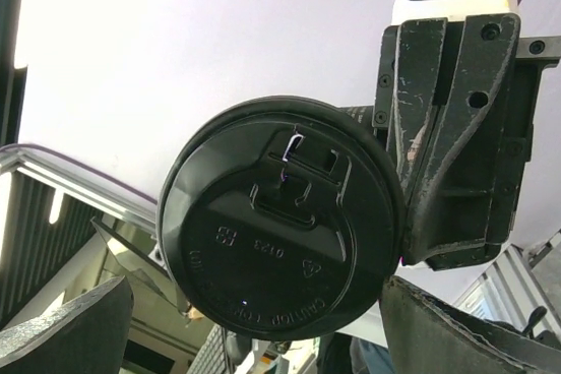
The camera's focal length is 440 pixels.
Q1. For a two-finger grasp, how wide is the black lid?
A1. approximately 7.9 cm

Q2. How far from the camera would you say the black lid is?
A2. approximately 14.2 cm

